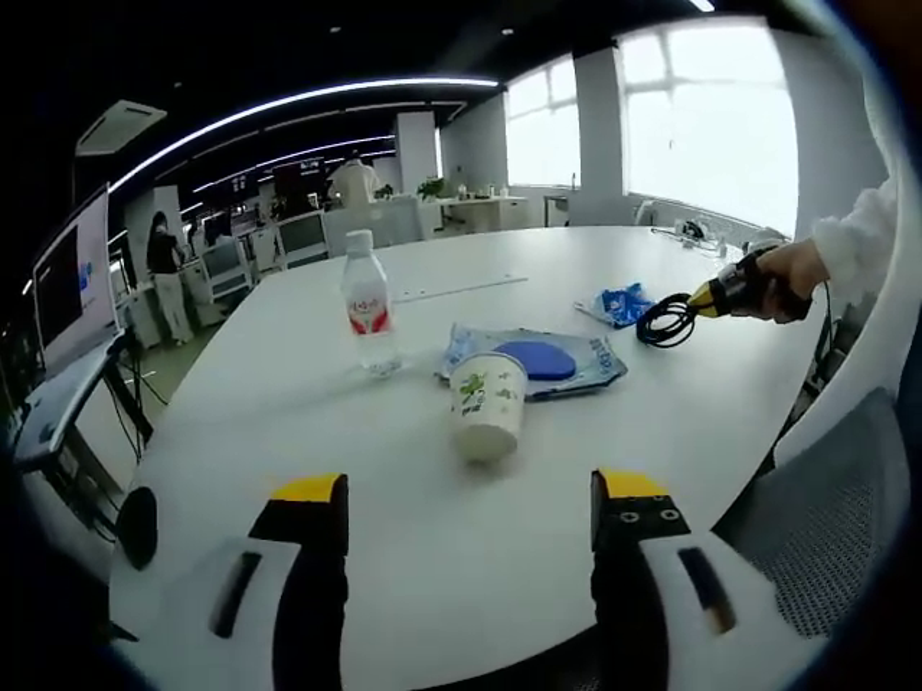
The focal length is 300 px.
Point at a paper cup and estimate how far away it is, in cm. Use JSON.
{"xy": [487, 380], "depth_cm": 25.5}
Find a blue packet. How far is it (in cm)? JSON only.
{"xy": [615, 308], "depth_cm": 47.6}
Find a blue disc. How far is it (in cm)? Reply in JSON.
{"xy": [549, 363], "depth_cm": 35.3}
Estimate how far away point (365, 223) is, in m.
1.210
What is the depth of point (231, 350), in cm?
45.7
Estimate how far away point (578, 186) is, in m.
2.990
